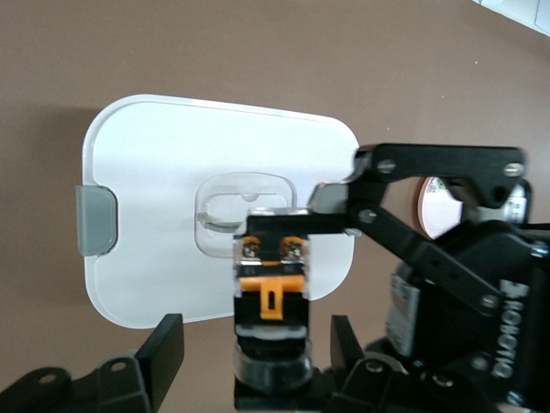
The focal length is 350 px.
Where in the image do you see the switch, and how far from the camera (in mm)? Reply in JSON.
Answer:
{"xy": [272, 295], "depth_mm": 127}

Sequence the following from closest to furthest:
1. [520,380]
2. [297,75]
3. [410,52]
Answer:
[520,380] < [297,75] < [410,52]

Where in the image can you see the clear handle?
(242, 210)

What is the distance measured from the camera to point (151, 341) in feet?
0.43

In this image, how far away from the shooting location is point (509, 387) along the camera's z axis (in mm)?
141

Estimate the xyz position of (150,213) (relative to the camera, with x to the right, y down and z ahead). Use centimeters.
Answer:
(-12.3, 0.7, 34.8)

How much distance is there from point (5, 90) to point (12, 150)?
0.07 metres

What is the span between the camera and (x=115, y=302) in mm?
345

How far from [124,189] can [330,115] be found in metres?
0.39

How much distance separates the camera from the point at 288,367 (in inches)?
4.98

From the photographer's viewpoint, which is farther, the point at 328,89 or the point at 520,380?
the point at 328,89

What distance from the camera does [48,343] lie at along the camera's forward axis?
460 millimetres

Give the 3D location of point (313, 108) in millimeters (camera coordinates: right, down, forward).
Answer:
(64, -164, 592)

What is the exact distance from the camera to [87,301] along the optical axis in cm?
47.5

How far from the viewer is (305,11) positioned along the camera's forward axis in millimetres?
558

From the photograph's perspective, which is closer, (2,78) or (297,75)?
(2,78)

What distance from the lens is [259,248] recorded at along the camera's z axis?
133mm

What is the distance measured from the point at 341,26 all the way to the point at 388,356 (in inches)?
22.80

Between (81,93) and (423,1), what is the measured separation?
2.062 ft
